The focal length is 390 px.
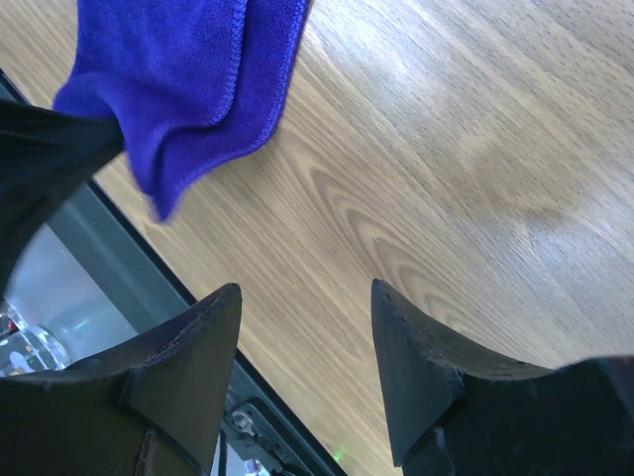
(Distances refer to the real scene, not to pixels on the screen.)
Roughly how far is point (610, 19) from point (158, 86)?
220mm

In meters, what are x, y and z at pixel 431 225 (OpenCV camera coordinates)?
(0.054, -0.007, 0.188)

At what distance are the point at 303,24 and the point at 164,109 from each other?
3.71 inches

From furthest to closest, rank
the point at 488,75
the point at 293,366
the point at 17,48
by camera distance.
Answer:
1. the point at 17,48
2. the point at 293,366
3. the point at 488,75

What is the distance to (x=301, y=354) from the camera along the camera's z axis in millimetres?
290

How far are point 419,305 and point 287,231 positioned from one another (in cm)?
9.0

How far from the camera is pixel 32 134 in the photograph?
0.196 m

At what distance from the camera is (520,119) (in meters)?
0.149

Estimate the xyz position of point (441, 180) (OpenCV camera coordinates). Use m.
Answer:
(0.055, -0.027, 0.176)

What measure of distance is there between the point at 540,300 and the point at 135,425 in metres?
0.170

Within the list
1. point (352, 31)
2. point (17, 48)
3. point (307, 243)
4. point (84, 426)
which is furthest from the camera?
point (17, 48)

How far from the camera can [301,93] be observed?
0.196m

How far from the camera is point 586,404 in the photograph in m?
0.034

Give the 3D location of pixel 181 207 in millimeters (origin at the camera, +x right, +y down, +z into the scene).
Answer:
(-103, -25, 294)

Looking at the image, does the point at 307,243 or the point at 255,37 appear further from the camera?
the point at 307,243

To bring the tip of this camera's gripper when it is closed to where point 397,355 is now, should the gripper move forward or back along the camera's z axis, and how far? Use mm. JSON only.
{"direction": "back", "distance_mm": 50}

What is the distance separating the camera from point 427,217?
18.8 centimetres

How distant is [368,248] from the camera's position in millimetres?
215

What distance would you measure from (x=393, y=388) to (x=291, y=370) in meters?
0.214

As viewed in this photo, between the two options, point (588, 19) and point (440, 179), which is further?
point (440, 179)

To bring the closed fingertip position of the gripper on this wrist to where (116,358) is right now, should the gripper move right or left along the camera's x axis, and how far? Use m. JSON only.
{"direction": "left", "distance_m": 0.035}

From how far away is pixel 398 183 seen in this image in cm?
18.8

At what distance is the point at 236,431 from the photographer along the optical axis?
385 millimetres

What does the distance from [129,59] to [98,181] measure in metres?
0.145

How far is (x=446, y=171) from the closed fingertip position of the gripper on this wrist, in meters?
0.083

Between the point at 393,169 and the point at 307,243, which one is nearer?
the point at 393,169

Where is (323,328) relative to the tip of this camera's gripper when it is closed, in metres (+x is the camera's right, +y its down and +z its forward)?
(0.008, 0.040, 0.115)
